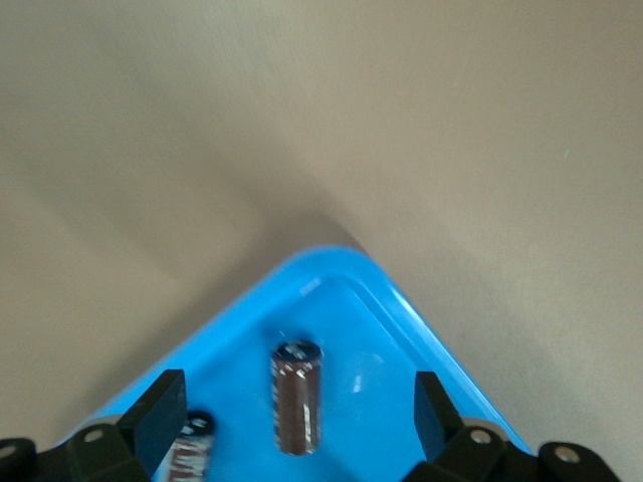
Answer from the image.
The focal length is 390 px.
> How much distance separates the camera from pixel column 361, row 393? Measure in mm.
Pixel column 361, row 393 sits 248 millimeters from the camera.
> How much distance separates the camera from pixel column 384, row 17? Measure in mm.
Pixel column 384, row 17 sits 207 millimeters from the camera.
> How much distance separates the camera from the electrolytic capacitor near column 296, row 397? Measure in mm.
The electrolytic capacitor near column 296, row 397 sits 219 millimeters from the camera.
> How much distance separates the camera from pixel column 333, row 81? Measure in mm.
Pixel column 333, row 81 sits 215 millimeters from the camera.
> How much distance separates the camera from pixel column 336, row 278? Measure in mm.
Pixel column 336, row 278 sits 234 millimeters from the camera.
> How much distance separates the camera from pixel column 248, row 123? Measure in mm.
Pixel column 248, row 123 sits 222 millimeters from the camera.
